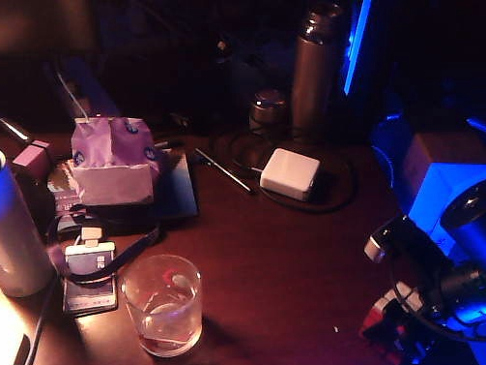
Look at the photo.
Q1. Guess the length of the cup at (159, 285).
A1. Around 11.4 centimeters

